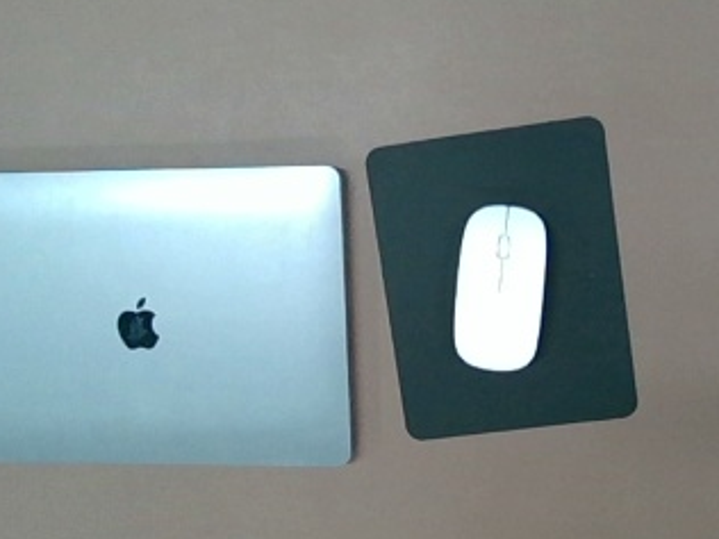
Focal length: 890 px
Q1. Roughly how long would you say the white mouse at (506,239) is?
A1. roughly 4.4 in

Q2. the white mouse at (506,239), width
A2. roughly 2.2 in

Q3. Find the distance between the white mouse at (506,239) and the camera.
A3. roughly 23.1 in

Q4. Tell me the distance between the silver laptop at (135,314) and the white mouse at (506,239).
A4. roughly 10.6 in

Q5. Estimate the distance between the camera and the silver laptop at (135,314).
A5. roughly 24.5 in

